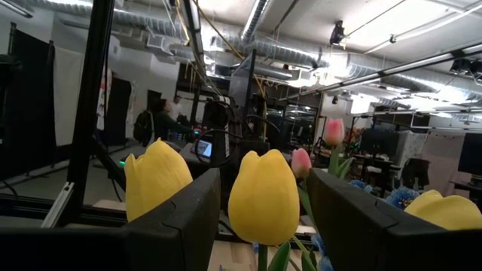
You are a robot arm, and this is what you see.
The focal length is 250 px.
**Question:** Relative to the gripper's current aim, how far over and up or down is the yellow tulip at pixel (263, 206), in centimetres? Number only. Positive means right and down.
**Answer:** -0.1, +1.5

